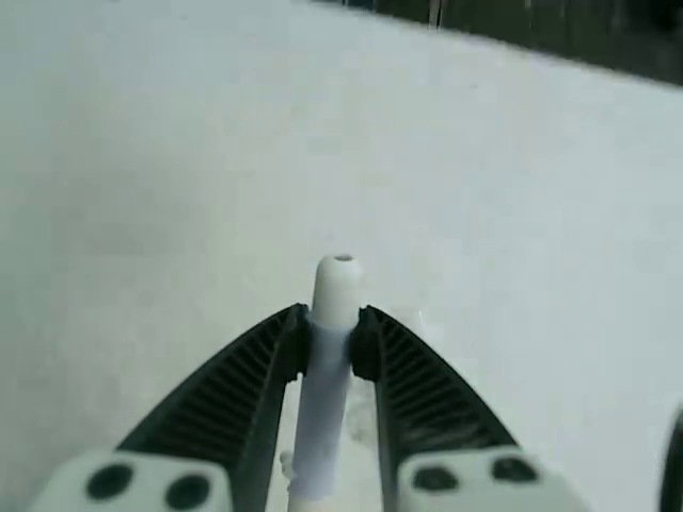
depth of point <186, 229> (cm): 38.9
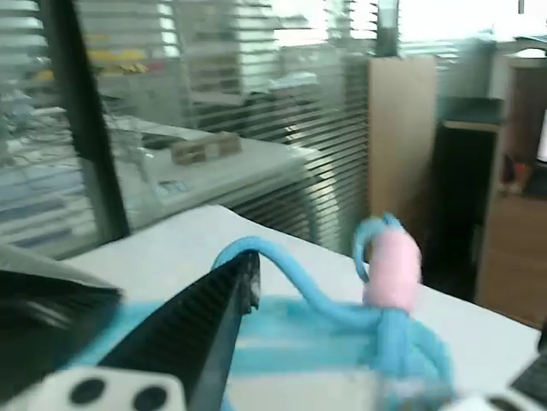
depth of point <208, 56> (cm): 89.7
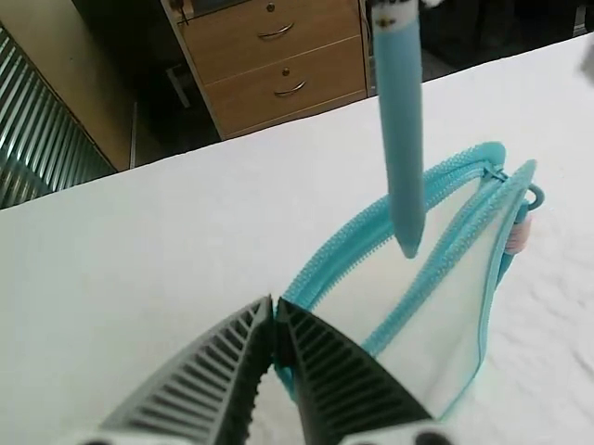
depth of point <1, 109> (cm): 103.5
